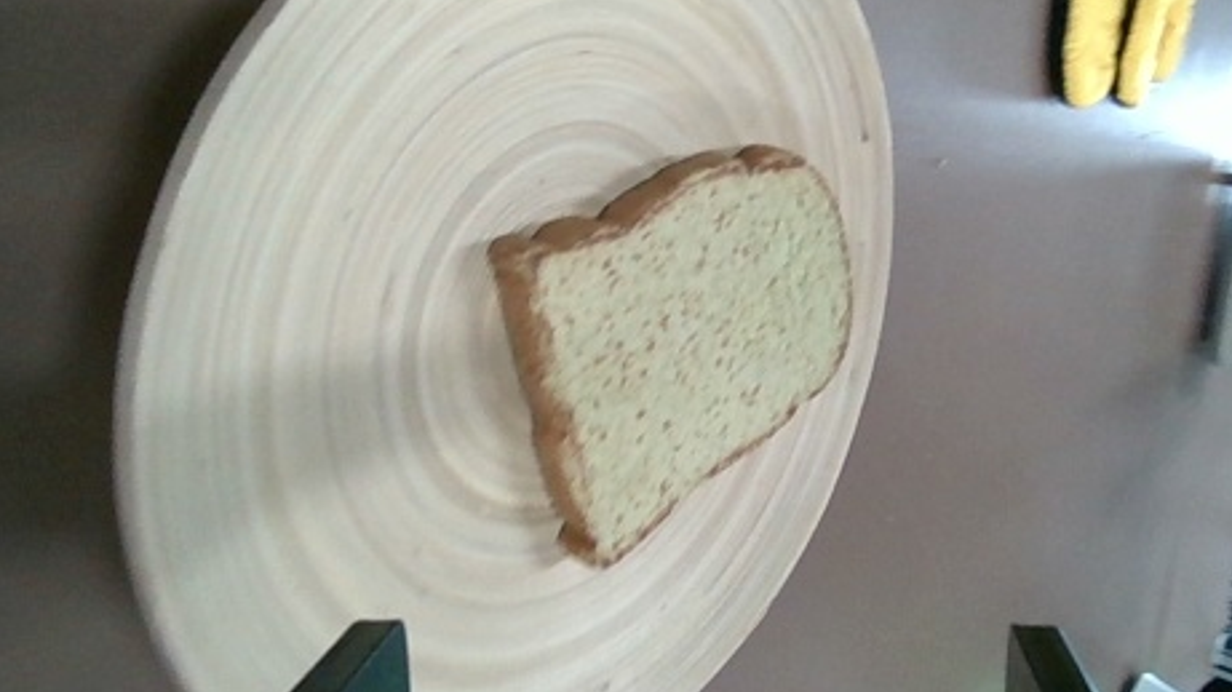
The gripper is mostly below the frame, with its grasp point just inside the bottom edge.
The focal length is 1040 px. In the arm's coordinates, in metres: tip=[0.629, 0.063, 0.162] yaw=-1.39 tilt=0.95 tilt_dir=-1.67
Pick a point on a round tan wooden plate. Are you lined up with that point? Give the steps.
Round tan wooden plate: pixel (311, 311)
Where the gripper would land if it went straight down: (255, 464)
Offset right in the picture ≈ 0.023 m
Offset up in the picture ≈ 0.030 m
Picture right, in the arm's axes = (cos(yaw), sin(yaw)) = (cos(-1.39), sin(-1.39)) = (0.180, -0.984)
Picture up, in the arm's axes = (-sin(yaw), cos(yaw)) = (0.984, 0.180)
Move = offset right * picture right + offset up * picture up = 0.023 * (0.180, -0.984) + 0.030 * (0.984, 0.180) = (0.034, -0.017) m
Target = tip + move = (0.629, 0.063) + (0.034, -0.017) = (0.663, 0.046) m
Length of the move = sqrt(0.034^2 + (-0.017)^2) = 0.038 m
Lined up (within 0.02 m)? 0.038 >= 0.02, so no
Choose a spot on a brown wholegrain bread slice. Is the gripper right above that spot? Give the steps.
Brown wholegrain bread slice: pixel (680, 335)
Where the gripper would land if it went straight down: (255, 464)
Offset right in the picture ≈ 0.147 m
Offset up in the picture ≈ -0.012 m (measured parallel to the ground, though from here the point appears above the landing spot)
Picture right, in the arm's axes = (cos(yaw), sin(yaw)) = (cos(-1.39), sin(-1.39)) = (0.180, -0.984)
Picture up, in the arm's axes = (-sin(yaw), cos(yaw)) = (0.984, 0.180)
Move = offset right * picture right + offset up * picture up = 0.147 * (0.180, -0.984) + (-0.012) * (0.984, 0.180) = (0.015, -0.147) m
Target = tip + move = (0.629, 0.063) + (0.015, -0.147) = (0.644, -0.084) m
Length of the move = sqrt(0.015^2 + (-0.147)^2) = 0.148 m
Lined up (within 0.02 m)? 0.148 >= 0.02, so no
